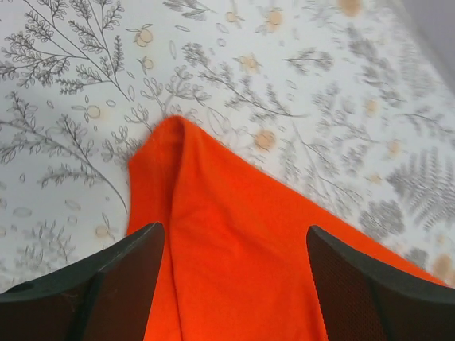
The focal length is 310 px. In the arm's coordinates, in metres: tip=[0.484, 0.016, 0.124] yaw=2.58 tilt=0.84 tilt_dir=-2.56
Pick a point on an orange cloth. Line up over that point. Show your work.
Orange cloth: at (235, 314)
Spot straight below the gripper: (178, 200)
Offset right in the image ≈ 0.053 m
Offset up in the image ≈ -0.110 m
Image right, in the arm's axes = (cos(yaw), sin(yaw)) = (cos(2.58), sin(2.58)) = (-0.846, 0.533)
Image up, in the arm's axes = (-sin(yaw), cos(yaw)) = (-0.533, -0.846)
Move = offset right × image right + offset up × image up = 0.053 × (-0.846, 0.533) + (-0.110) × (-0.533, -0.846) = (0.014, 0.121) m
Target = tip + move = (0.484, 0.016) + (0.014, 0.121) = (0.498, 0.137) m
Distance to move = √(0.014² + 0.121²) = 0.122 m
Lined up before the move (within 0.02 m)? 0.122 ≥ 0.02, so no
